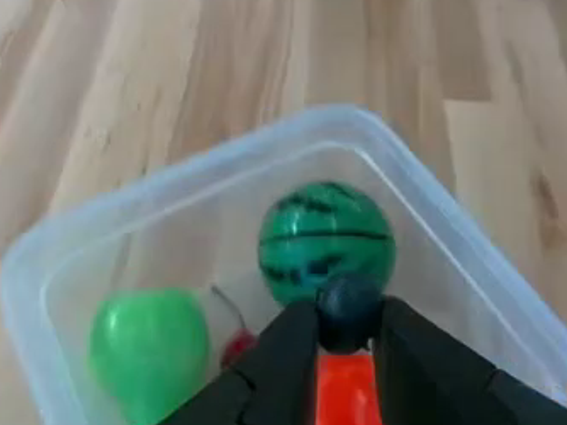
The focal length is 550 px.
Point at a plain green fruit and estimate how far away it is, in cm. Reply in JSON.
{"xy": [150, 351], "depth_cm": 20.7}
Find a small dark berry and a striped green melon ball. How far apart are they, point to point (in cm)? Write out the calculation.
Small dark berry: pixel (347, 306), depth ~ 10.1 cm
Striped green melon ball: pixel (326, 240), depth ~ 21.7 cm
Difference in the image plane ~ 1.0 cm
Depth difference = 21.7 - 10.1 = 11.6 cm
Total distance = sqrt(difference in the image plane**2 + depth difference**2) = sqrt(1.0**2 + 11.6**2) = 11.6 cm
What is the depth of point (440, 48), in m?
0.375
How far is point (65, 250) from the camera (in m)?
0.280
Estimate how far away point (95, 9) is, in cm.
37.9
